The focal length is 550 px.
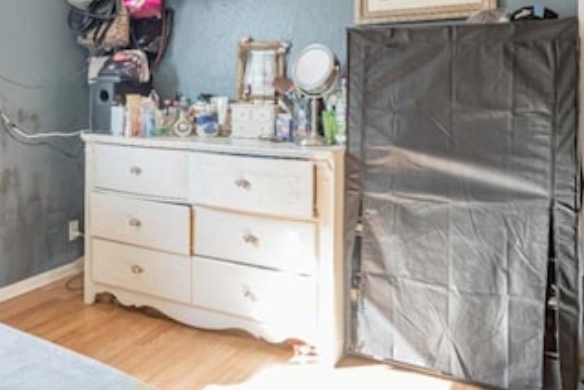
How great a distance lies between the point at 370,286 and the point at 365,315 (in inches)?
4.8

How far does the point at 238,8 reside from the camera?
9.12 feet

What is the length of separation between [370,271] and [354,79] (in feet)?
2.55

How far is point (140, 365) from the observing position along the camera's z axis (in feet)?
7.46

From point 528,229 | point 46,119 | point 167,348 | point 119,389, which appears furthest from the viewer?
point 46,119

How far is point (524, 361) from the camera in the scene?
211cm

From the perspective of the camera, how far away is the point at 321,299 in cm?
229

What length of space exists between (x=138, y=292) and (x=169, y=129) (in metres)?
0.82

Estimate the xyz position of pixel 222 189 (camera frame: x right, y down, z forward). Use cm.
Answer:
(-31, -3, 240)

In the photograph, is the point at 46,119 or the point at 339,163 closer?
the point at 339,163

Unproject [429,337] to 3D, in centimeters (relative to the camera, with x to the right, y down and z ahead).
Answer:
(51, 53, 223)

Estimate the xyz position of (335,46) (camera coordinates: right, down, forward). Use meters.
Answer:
(0.21, -0.72, 2.59)

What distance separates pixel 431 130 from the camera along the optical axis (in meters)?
2.14

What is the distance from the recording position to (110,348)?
239 centimetres

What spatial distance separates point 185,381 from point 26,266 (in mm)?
1342

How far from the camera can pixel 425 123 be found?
2148mm

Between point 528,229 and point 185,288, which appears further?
point 185,288

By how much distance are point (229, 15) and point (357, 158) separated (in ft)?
3.71

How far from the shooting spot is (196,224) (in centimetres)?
249

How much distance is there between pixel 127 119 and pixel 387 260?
1.46m

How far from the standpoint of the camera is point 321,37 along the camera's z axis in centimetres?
262

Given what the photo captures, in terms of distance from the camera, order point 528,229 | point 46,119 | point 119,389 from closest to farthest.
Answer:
1. point 119,389
2. point 528,229
3. point 46,119

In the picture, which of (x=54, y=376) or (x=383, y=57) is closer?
(x=54, y=376)
